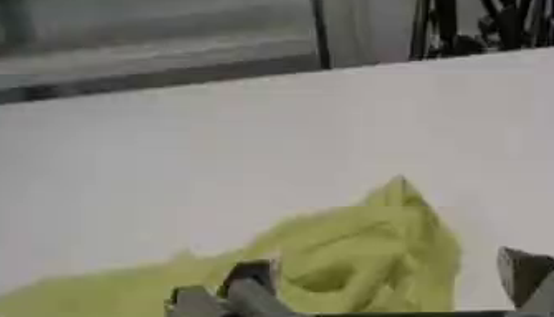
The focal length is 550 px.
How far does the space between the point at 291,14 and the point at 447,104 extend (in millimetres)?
886

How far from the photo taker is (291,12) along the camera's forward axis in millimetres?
1363

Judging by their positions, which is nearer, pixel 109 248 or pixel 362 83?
pixel 109 248

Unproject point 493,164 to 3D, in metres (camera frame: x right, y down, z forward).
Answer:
(0.166, 0.005, 0.399)

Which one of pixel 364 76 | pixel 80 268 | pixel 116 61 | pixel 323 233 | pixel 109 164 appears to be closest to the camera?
pixel 323 233

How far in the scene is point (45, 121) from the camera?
27.98 inches

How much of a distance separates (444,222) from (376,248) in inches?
3.08

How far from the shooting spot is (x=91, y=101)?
0.748m

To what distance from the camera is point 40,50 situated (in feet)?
4.952

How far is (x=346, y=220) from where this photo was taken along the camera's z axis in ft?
1.118

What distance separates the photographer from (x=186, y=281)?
0.344 m

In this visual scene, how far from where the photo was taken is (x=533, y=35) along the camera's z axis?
1131mm

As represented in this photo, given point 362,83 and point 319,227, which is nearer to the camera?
point 319,227

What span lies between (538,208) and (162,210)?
0.277 m

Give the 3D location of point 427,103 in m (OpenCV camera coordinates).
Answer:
(0.151, -0.055, 0.532)

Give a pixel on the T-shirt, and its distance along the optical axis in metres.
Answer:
(328,258), 0.302 metres

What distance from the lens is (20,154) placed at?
62.5 centimetres

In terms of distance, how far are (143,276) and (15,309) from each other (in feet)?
0.244
